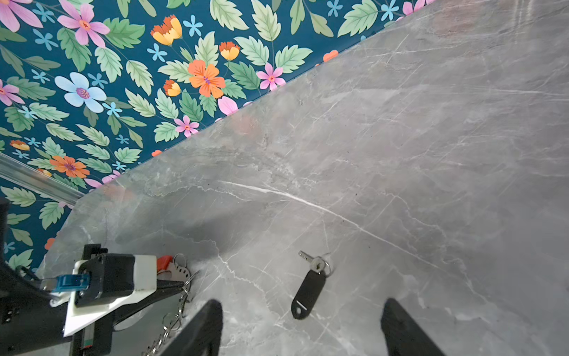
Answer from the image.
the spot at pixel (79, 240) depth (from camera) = 583mm.
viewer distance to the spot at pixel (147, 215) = 486mm.
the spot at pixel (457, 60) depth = 290mm.
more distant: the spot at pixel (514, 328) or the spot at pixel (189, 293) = The spot at pixel (189, 293).
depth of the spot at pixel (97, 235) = 550mm.
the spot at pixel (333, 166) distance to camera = 304mm.
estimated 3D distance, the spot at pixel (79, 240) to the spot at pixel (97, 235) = 72mm.
